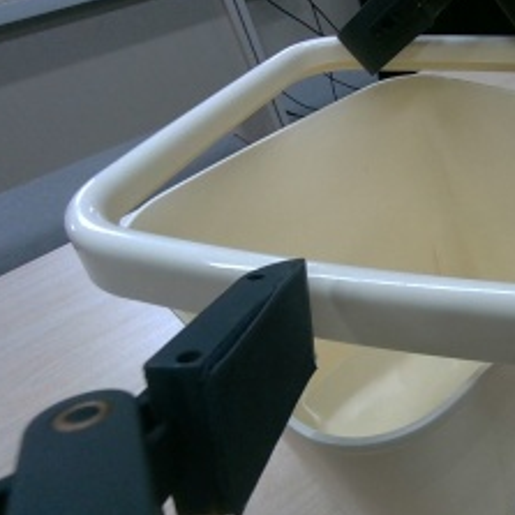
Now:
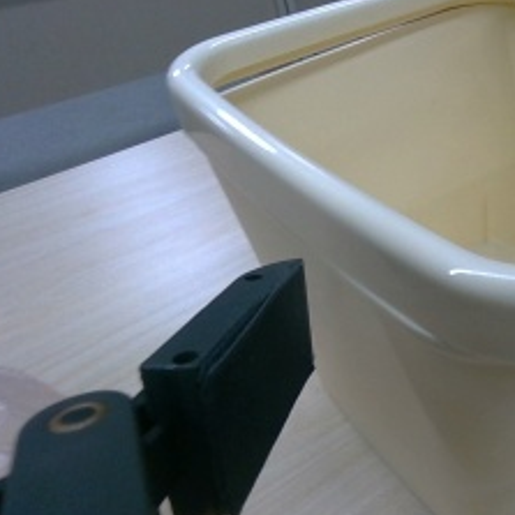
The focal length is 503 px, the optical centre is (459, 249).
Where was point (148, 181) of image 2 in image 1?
hidden
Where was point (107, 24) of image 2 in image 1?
[83, 95]
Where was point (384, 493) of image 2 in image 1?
out of view
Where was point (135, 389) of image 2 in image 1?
hidden
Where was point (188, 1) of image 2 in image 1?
[160, 64]
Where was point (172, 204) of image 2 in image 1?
hidden
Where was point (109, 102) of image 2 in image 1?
[94, 168]
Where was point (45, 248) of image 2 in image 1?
[23, 338]
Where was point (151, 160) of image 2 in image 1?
hidden
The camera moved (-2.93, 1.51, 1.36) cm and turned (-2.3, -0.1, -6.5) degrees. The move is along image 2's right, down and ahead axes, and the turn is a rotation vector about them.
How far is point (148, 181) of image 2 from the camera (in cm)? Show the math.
In image 1: hidden, so can't triangulate
Estimated depth ≈ 40.6 cm
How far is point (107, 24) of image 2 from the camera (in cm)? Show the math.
In image 1: (83, 95)
Lens distortion: small
With the camera's turn undone = (83, 95) rotated by (2.3, 0.1, 6.5) degrees = (100, 31)
Shift in x = 100 − 107 = -7 px, too small to triangulate
Estimated depth ≈ 132.9 cm
